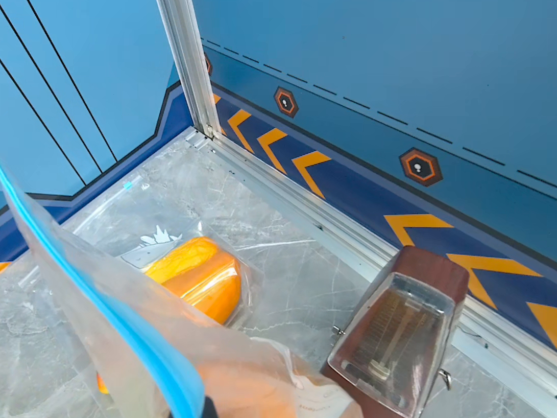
the surface at column 173, row 180 farther than the brown metronome near column 397, row 339 by: 31.9 centimetres.
real distance the surface at column 173, row 180 to the brown metronome near column 397, row 339: 44.1 centimetres.
measured depth of the surface at column 301, row 276: 47.1 centimetres.
